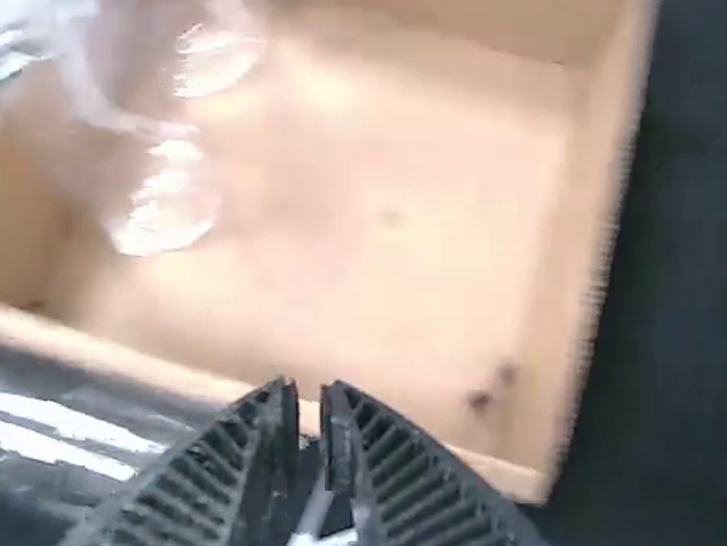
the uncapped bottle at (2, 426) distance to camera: 9 inches.
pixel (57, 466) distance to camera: 8 inches.
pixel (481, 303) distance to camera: 9 inches.
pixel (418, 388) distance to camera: 9 inches.
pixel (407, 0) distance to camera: 10 inches.
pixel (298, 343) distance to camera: 9 inches.
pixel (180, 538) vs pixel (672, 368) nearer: Pixel (180, 538).
